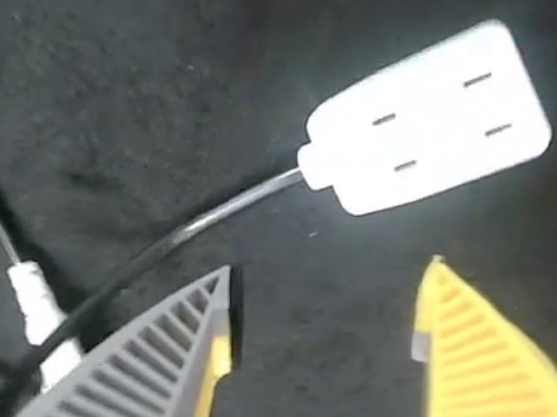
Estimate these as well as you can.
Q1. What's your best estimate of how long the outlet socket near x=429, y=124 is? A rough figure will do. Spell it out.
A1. fifty-six millimetres

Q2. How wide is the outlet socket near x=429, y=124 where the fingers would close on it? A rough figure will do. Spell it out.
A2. thirty-one millimetres

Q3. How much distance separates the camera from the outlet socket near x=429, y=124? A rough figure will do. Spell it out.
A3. one hundred forty-three millimetres

